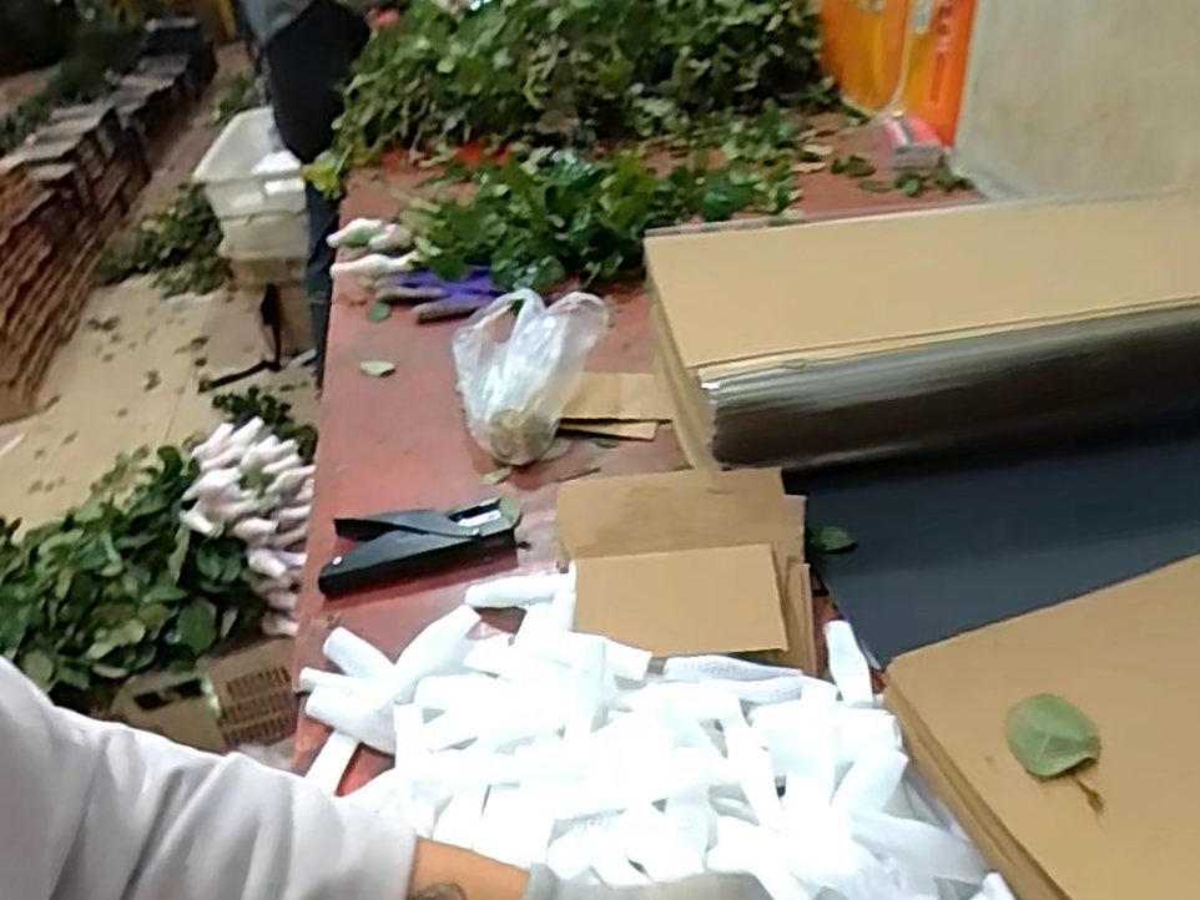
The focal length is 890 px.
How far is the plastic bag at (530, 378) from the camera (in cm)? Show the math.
Edges: (523, 288), (523, 466)
True size ≈ 17.5 cm
Apparent size = 466 - 288 = 178 px
Depth = focal length · true size / apparent size = 890 · 17.5 / 178 = 87.5 cm
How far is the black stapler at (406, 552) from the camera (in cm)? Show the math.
Edges: (320, 568), (521, 518)
True size ≈ 16.8 cm
Apparent size = √((521 - 320)² + (568 - 518)²) = 207 px
Depth = focal length · true size / apparent size = 890 · 16.8 / 207 = 72.2 cm
